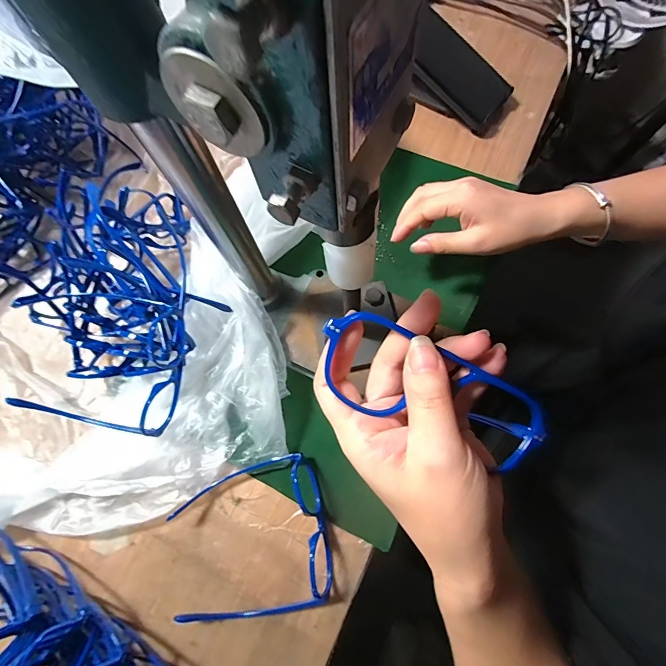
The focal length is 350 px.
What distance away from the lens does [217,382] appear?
348 millimetres

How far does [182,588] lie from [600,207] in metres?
0.489

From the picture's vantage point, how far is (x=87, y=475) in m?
0.324

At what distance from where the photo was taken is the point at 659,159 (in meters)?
1.110

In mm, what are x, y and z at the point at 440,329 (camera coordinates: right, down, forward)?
(114, -3, 376)

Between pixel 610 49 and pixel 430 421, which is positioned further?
pixel 610 49

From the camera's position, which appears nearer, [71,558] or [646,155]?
[71,558]

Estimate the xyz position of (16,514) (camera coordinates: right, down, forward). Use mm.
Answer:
(-298, 172, 334)

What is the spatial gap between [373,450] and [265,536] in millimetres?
237

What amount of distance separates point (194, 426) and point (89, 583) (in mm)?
170

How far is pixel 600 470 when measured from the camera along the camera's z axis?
255 mm

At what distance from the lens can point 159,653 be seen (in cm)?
30.9

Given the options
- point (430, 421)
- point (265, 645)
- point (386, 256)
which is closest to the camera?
point (430, 421)

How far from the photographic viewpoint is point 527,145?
44.6cm

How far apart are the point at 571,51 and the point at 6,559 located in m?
0.868

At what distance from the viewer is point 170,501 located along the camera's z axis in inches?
13.01

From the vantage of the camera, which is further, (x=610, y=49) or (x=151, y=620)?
(x=610, y=49)

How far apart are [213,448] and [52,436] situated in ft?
0.609

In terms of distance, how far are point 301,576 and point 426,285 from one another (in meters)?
0.316

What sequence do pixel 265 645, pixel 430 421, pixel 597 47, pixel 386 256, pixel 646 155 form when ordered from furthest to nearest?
pixel 646 155 → pixel 597 47 → pixel 386 256 → pixel 265 645 → pixel 430 421

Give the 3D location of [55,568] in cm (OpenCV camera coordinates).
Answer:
(-26.2, 22.2, 33.5)

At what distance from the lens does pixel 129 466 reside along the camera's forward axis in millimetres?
328

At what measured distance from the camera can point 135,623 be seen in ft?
1.048
